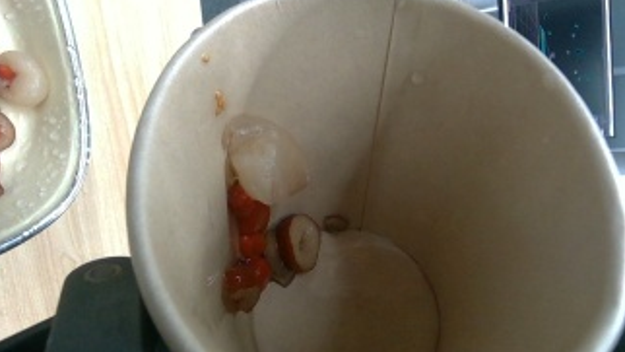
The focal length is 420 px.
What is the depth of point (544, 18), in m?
1.467
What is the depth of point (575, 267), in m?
0.068
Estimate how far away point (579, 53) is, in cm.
144.6
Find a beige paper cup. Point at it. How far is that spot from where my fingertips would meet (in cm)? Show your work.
Where the fingertips would meet: at (346, 189), depth ≈ 11.2 cm
Beige paper cup: at (439, 121), depth ≈ 10.2 cm
Forward = object depth − fingertip depth = 10.2 − 11.2 = -1.0 cm
Right of the fingertips ≈ 2.2 cm
Down from the fingertips ≈ -1.7 cm
Distance = √(forward² + right² + down²) = √((-1.0)² + 2.2² + (-1.7)²) = 3.0 cm
